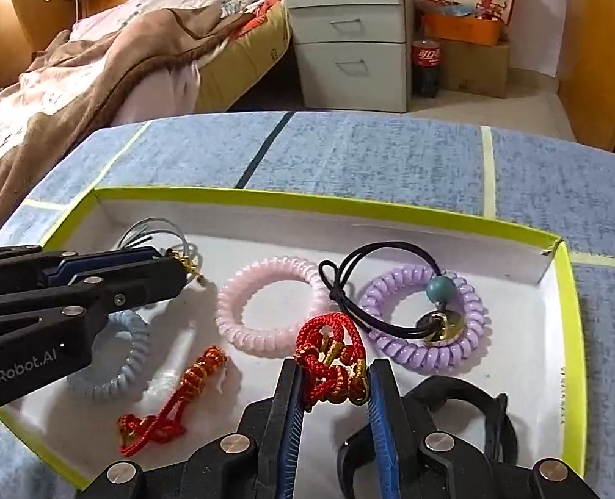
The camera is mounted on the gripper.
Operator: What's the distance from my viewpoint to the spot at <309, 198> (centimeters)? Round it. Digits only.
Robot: 18
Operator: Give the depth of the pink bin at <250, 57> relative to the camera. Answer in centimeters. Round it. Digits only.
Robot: Pink bin not visible.
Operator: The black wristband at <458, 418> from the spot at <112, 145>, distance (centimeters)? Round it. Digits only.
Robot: 37
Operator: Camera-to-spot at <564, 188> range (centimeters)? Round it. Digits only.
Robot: 19
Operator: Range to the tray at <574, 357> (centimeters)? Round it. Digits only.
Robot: 10
